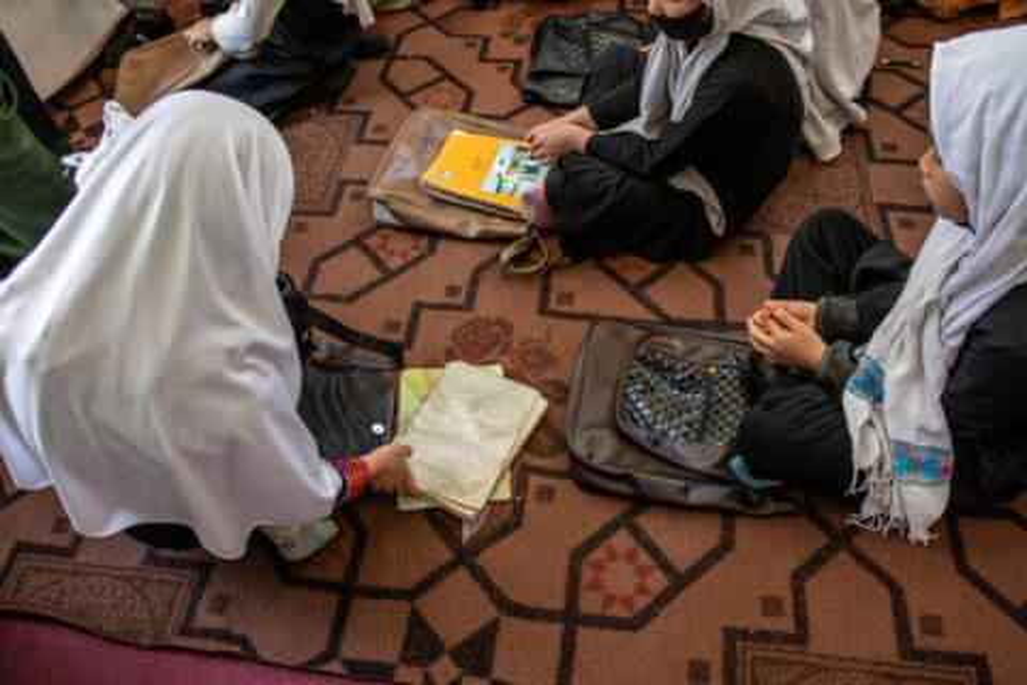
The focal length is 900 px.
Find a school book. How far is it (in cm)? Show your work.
Pixel: (469, 435)
Edge pixels: (433, 499), (501, 377)
Apparent span = √((501 − 433)² + (499 − 377)²) = 140 px
True span ≈ 23.5 cm
Depth = focal length × true span ÷ apparent span = 900 × 23.5 ÷ 140 = 151.1 cm
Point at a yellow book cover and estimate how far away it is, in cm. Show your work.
Pixel: (484, 172)
Edge pixels: (428, 168), (544, 176)
Apparent span = √((544 − 428)² + (176 − 168)²) = 116 px
True span ≈ 23.7 cm
Depth = focal length × true span ÷ apparent span = 900 × 23.7 ÷ 116 = 183.9 cm
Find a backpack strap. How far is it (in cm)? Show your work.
Pixel: (336, 330)
Edge pixels: (279, 287), (399, 367)
Apparent span = √((399 − 279)² + (367 − 287)²) = 144 px
True span ≈ 22.4 cm
Depth = focal length × true span ÷ apparent span = 900 × 22.4 ÷ 144 = 140.0 cm
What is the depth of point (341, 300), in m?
1.760
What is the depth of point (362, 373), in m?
1.581
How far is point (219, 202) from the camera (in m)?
1.043
